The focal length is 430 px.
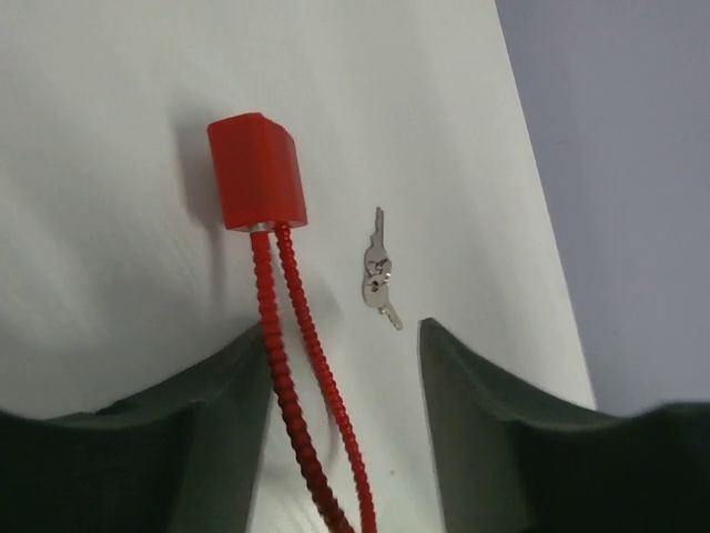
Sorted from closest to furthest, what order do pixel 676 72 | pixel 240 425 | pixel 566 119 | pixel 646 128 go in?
pixel 240 425 < pixel 676 72 < pixel 646 128 < pixel 566 119

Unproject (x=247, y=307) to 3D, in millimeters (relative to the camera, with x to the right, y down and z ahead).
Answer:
(-36, 11, 142)

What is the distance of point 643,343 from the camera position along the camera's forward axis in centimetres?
42.8

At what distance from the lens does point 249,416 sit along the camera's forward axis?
111 millimetres

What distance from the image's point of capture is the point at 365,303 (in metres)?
0.183

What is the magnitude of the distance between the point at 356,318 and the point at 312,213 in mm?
47

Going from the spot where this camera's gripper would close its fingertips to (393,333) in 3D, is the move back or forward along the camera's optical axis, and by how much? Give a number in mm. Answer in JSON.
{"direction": "forward", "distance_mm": 46}

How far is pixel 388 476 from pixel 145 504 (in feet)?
0.477

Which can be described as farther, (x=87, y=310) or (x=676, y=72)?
(x=676, y=72)

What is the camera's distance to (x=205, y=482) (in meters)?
0.080

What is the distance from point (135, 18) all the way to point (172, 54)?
0.012 meters

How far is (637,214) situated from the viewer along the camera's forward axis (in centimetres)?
37.4

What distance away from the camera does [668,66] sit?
0.315 meters

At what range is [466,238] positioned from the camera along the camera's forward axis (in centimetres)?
24.8

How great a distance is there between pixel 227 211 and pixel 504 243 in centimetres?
21.0

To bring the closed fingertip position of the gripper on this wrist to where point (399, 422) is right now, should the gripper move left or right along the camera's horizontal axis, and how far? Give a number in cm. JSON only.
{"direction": "right", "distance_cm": 2.3}

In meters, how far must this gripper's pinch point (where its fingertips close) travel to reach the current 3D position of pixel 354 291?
0.032

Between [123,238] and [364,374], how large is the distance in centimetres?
10.6

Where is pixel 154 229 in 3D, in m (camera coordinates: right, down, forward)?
(-0.058, -0.012, 0.122)

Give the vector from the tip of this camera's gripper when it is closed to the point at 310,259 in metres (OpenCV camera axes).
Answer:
(-0.014, -0.024, 0.014)

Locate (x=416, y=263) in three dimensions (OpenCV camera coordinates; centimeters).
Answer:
(2.9, -0.4, 21.2)

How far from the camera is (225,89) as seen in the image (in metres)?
0.141

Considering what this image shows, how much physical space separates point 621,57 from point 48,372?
0.404 meters

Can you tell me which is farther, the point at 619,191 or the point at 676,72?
the point at 619,191

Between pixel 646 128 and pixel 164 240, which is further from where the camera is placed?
pixel 646 128

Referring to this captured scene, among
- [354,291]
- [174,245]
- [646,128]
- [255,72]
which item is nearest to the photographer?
[174,245]

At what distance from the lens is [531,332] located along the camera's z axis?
0.308 m
